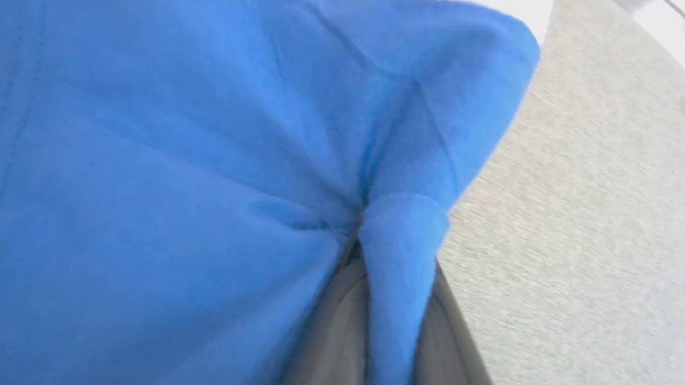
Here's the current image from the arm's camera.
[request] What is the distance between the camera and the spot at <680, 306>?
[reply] around 21 cm
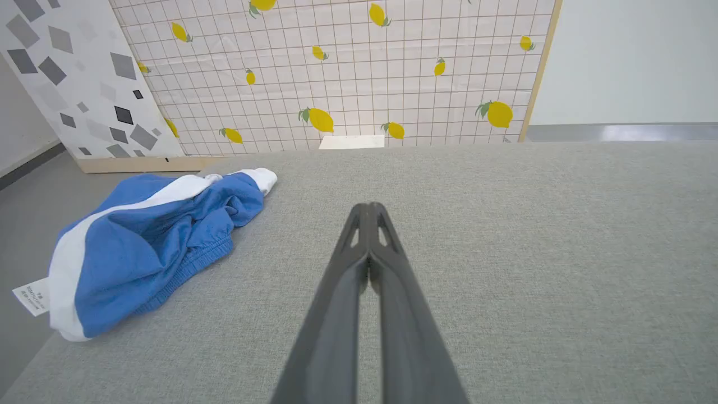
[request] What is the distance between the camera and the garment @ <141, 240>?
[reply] around 23 cm
